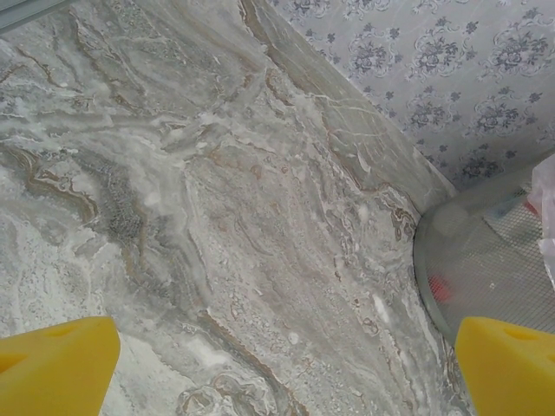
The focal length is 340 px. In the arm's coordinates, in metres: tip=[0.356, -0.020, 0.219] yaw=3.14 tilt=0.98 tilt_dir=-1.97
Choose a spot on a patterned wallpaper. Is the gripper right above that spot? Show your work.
Patterned wallpaper: at (460, 71)
Spot straight below the gripper: (153, 352)
Gap right in the picture ≈ 0.299 m
Gap up in the picture ≈ 0.324 m
Picture right, in the arm's axes = (cos(yaw), sin(yaw)) = (cos(3.14), sin(3.14)) = (-1.000, 0.002)
Picture up, in the arm's axes = (-sin(yaw), cos(yaw)) = (-0.002, -1.000)
Move = gap right × picture right + gap up × picture up = 0.299 × (-1.000, 0.002) + 0.324 × (-0.002, -1.000) = (-0.300, -0.323) m
Goal = tip + move = (0.356, -0.020) + (-0.300, -0.323) = (0.056, -0.343) m
Distance to move = √((-0.300)² + (-0.323)²) = 0.441 m
Lined up (within 0.02 m)? 0.441 ≥ 0.02, so no
